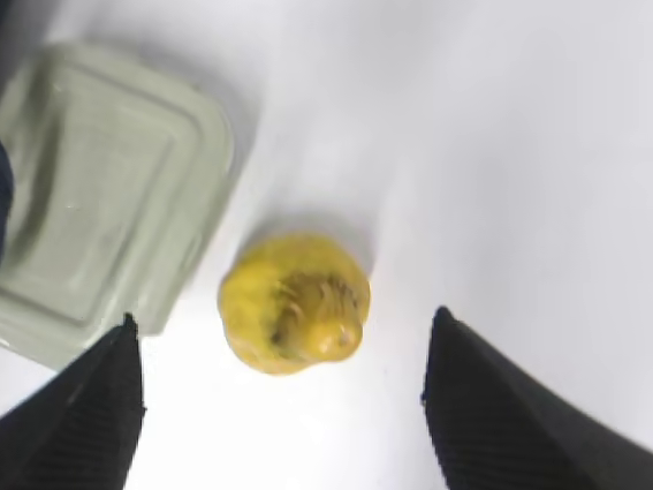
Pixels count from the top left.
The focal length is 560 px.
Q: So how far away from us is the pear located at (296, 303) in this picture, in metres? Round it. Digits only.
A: 0.26
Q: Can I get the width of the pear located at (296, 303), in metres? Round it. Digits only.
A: 0.08
